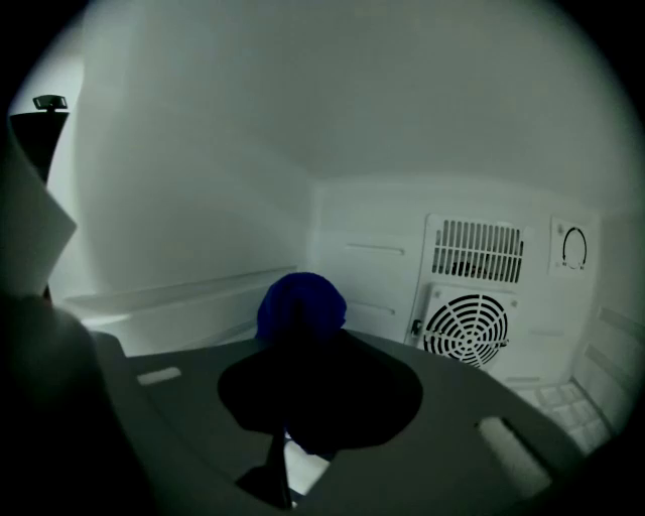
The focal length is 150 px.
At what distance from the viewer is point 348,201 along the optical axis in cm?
14.7

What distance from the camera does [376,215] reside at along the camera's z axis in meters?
0.14

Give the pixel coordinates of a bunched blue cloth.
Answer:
(298,300)

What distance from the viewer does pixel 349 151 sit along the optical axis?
10.3 cm

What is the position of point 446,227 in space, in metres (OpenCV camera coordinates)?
(0.103, -0.022, 0.108)

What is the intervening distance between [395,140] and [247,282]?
0.483 feet

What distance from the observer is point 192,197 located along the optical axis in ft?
0.22

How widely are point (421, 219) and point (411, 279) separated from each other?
5.4 centimetres

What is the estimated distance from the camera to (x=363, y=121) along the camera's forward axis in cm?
6.9

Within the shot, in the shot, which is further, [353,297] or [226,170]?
[353,297]

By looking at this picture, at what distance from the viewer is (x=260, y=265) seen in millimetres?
119

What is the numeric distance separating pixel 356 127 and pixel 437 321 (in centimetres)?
15.9

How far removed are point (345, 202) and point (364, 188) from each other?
2.3cm

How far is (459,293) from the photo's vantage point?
0.331 feet

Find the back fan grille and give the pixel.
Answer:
[467, 338]

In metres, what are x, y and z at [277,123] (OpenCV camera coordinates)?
(-0.029, -0.079, 0.073)

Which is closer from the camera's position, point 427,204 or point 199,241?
point 199,241

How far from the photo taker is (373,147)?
0.09 m

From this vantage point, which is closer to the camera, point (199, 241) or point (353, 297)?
point (199, 241)
